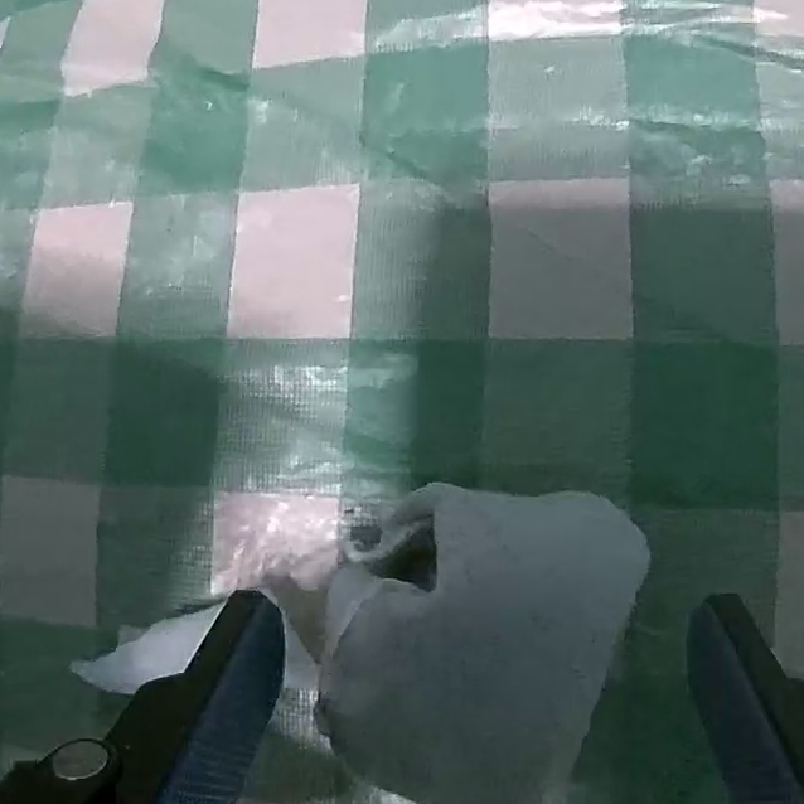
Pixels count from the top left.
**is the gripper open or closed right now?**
it's open

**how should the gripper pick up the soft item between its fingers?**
close gently around a thick bunched part of it and lift slowly so it doesn't slip or tear.

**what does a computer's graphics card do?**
it handles the work of drawing images and video for the screen.

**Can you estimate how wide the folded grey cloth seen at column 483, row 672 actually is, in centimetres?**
Just about 4.4 centimeters.

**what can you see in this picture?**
a crumpled whitish cloth or tissue, a checkered tablecloth, two gripper fingers

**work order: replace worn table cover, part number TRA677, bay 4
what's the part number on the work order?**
the part number is TRA677.

